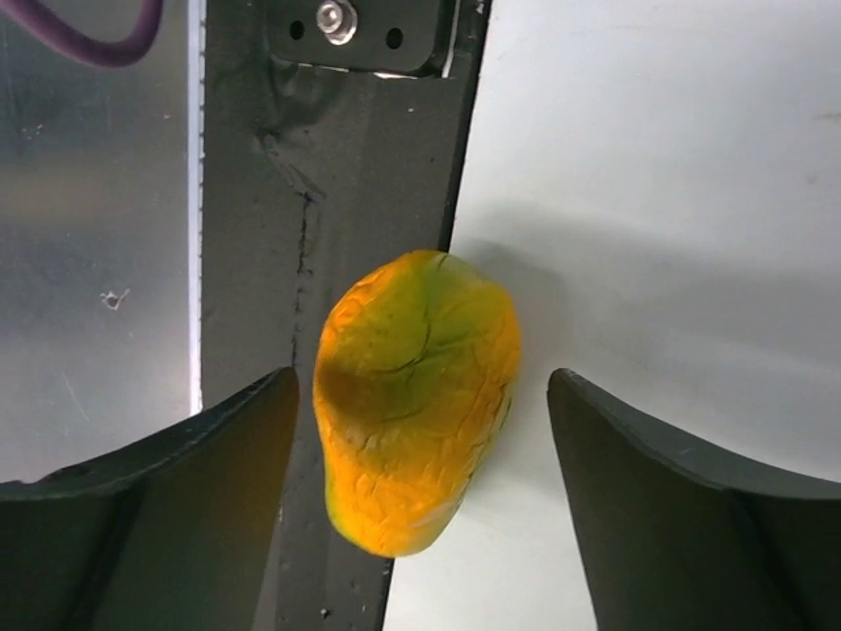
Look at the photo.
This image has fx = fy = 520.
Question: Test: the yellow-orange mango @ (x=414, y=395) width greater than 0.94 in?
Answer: yes

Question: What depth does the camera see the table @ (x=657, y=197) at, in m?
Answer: 0.148 m

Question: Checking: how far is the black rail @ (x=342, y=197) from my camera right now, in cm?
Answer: 19.7 cm

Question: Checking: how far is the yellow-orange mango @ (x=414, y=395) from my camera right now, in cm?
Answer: 13.6 cm

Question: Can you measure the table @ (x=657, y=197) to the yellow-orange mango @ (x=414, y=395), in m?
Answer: 0.090 m

